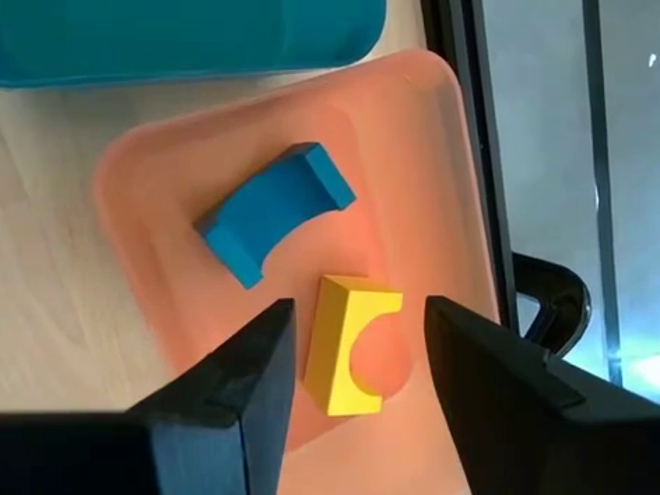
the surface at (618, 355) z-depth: 1810 mm
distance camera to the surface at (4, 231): 167 mm
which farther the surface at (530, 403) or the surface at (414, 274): the surface at (414, 274)
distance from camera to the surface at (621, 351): 1812 mm
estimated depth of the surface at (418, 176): 195 mm
